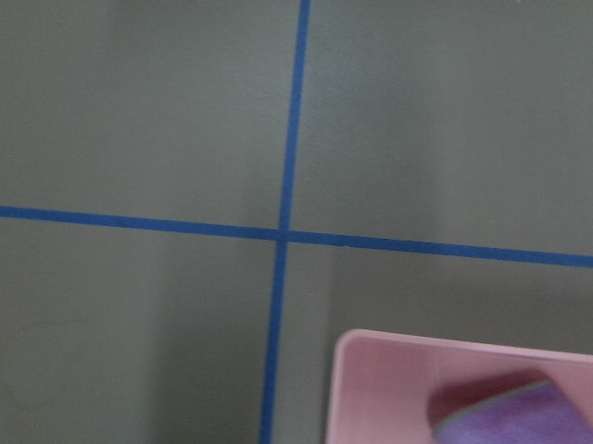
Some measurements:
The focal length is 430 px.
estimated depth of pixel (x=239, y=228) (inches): 15.0
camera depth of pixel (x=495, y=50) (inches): 16.2
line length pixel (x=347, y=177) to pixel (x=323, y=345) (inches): 5.9
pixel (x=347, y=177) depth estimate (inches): 15.3
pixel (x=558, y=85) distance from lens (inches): 15.9
